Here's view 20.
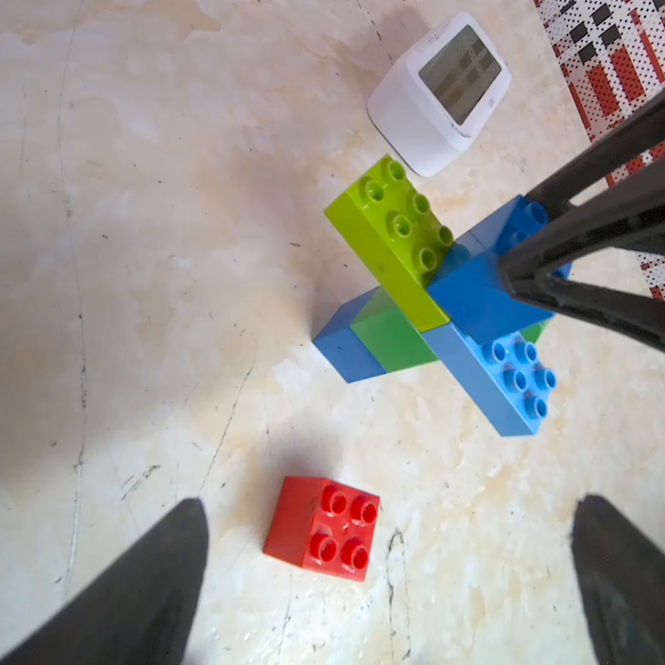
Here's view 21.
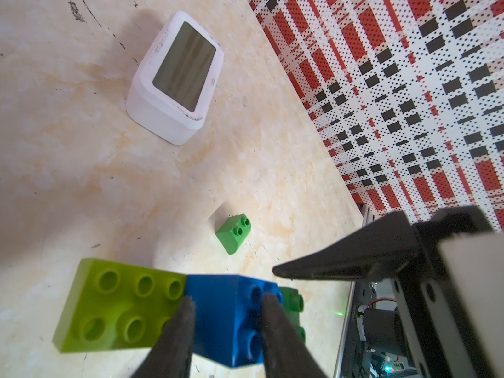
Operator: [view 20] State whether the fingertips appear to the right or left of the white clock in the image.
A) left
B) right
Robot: A)
